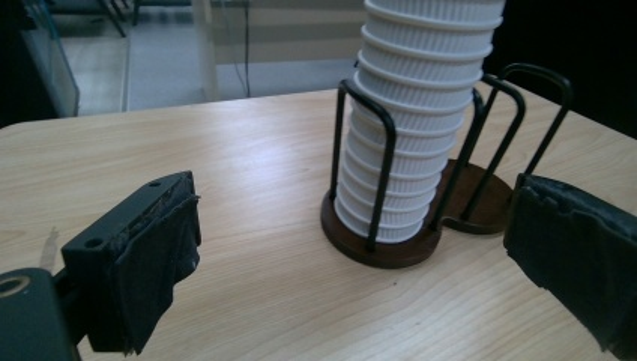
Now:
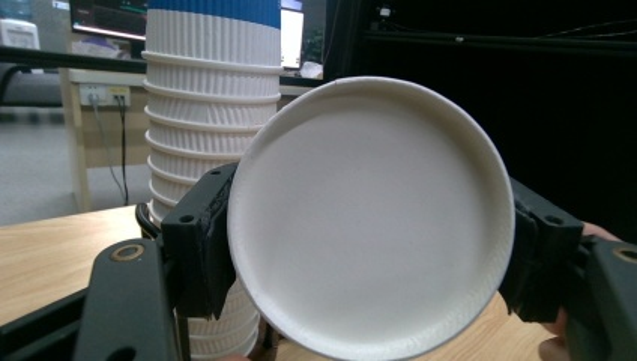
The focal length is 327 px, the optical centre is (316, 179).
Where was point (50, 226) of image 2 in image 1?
[224, 107]
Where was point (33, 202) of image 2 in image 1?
[174, 94]
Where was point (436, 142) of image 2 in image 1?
out of view
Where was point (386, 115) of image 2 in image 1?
out of view
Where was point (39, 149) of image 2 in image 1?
[172, 47]
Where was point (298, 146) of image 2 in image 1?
out of view
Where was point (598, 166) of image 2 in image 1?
out of view
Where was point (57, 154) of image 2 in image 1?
[186, 51]
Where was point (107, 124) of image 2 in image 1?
[232, 20]
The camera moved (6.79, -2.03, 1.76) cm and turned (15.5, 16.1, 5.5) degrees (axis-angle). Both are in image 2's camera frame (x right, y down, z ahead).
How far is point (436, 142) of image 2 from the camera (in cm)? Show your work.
Same point in image 1: out of view, so can't triangulate
Depth ~ 8.5 cm
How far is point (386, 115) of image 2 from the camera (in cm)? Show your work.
Same point in image 1: out of view, so can't triangulate
Depth ~ 8.4 cm
